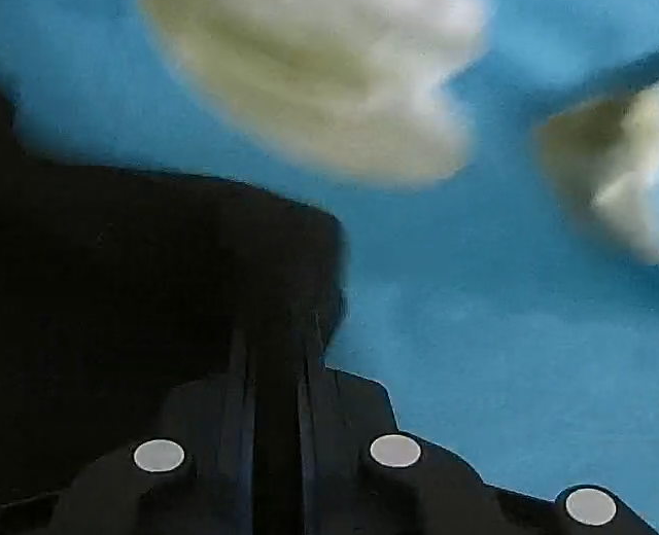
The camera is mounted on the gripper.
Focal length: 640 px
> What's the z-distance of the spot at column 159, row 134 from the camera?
22.8 centimetres
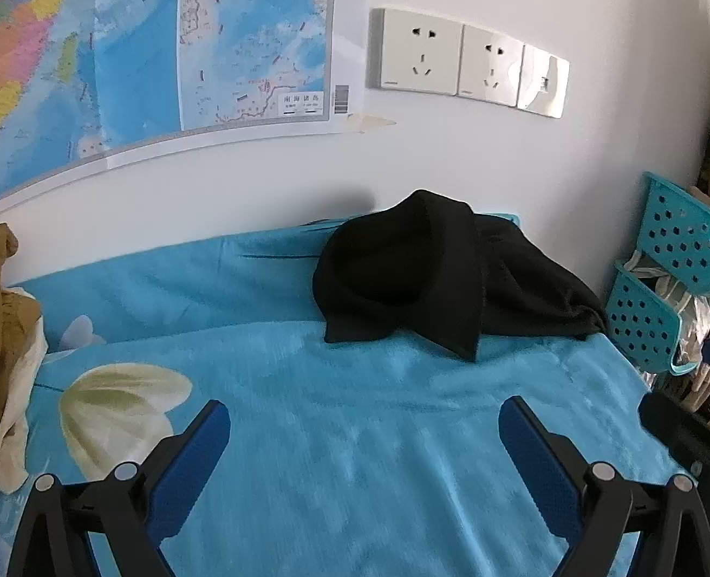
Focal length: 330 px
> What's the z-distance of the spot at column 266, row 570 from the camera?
13.1 centimetres
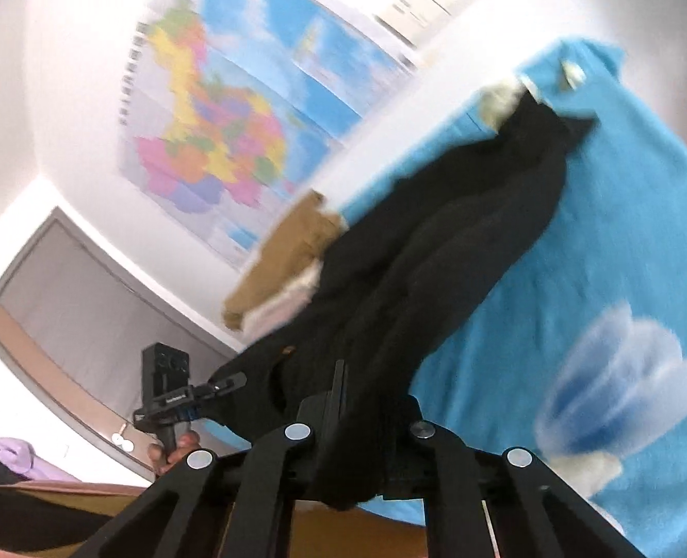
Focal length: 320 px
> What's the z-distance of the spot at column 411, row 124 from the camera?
52.0 centimetres
